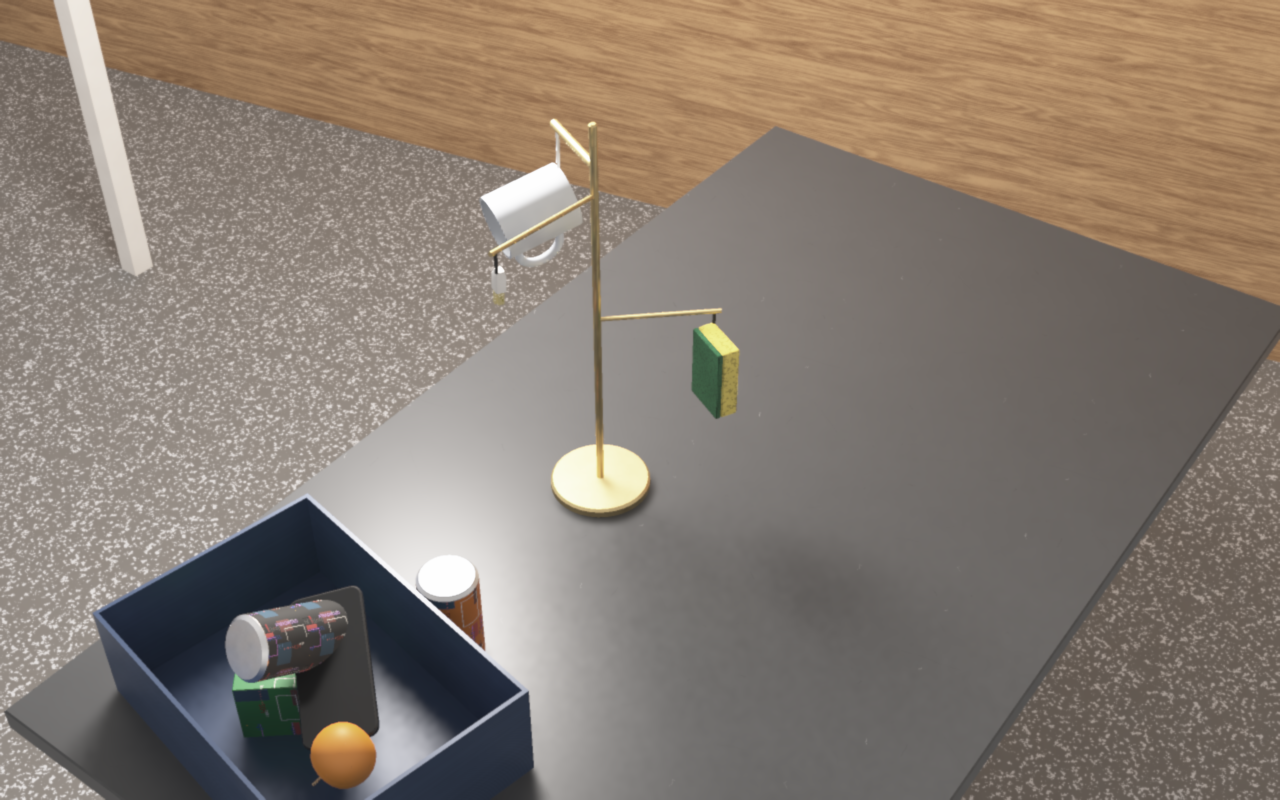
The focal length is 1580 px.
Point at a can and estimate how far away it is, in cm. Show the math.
Position in the image: (284, 639)
Endpoints: (226, 652), (345, 630)
Apparent size = sqrt((345 - 226)**2 + (652 - 630)**2) = 121 px
True size ~ 11.5 cm
Depth = focal length * true size / apparent size = 1580 * 11.5 / 121 = 150.2 cm
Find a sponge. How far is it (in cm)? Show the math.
Position in the image: (715, 370)
Endpoints: (715, 324), (715, 418)
Apparent size = 418 - 324 = 94 px
True size ~ 10.6 cm
Depth = focal length * true size / apparent size = 1580 * 10.6 / 94 = 178.2 cm
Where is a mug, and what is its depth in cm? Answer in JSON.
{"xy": [530, 210], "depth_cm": 171.5}
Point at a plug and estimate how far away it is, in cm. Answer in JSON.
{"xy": [499, 286], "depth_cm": 155.7}
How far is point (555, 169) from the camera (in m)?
1.734
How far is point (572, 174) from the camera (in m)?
4.035
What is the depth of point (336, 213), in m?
3.950
